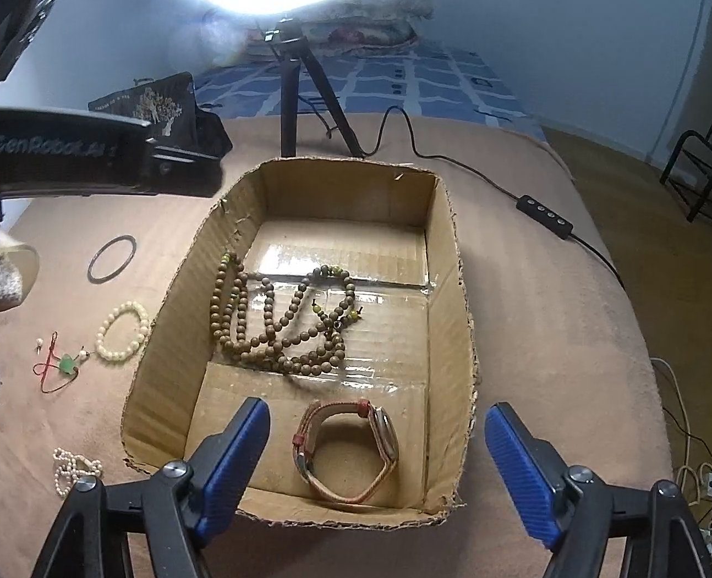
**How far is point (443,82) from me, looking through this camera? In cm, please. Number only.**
74

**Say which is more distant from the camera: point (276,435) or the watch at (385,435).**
point (276,435)

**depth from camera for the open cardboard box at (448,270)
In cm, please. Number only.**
22

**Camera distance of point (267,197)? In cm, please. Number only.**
31

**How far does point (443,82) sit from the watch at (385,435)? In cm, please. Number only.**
87

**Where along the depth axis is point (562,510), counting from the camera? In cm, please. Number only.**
6

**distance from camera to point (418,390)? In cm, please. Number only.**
21

